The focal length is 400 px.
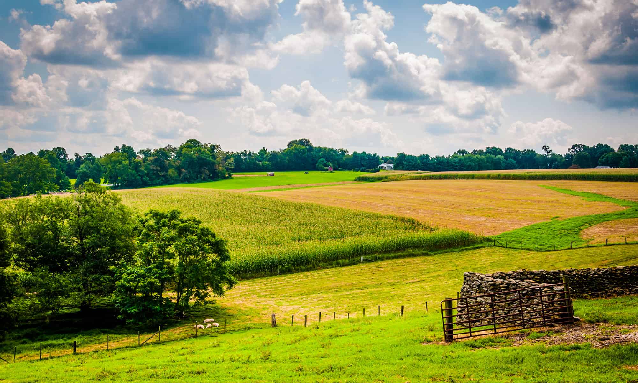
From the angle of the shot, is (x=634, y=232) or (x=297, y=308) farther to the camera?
(x=634, y=232)

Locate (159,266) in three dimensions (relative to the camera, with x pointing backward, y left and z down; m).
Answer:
(-31.98, 12.66, 6.01)

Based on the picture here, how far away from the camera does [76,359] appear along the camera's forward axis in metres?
22.4

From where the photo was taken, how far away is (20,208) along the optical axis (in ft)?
115

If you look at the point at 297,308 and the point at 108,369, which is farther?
the point at 297,308

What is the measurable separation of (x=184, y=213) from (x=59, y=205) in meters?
33.3

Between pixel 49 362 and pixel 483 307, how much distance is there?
23.1m

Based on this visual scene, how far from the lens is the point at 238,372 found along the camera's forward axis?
16.7m

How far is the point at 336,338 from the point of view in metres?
20.9

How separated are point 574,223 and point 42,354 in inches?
2456

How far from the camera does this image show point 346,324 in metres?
24.8

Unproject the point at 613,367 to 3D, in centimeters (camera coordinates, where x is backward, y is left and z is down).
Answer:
(-1247, -913, 545)

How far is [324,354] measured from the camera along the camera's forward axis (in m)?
17.8

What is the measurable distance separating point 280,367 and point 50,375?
37.0ft

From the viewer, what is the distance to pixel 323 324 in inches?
1026

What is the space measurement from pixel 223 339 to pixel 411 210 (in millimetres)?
53176

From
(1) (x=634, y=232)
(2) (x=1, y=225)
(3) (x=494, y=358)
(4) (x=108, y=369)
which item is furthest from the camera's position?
(1) (x=634, y=232)

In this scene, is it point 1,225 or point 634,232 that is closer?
point 1,225

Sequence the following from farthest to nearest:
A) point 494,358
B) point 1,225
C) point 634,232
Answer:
point 634,232, point 1,225, point 494,358

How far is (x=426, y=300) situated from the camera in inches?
1235

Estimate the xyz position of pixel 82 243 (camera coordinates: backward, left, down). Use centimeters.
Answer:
(-3500, 2058, 449)

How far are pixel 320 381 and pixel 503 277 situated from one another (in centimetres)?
1165

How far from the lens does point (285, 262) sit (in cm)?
4491
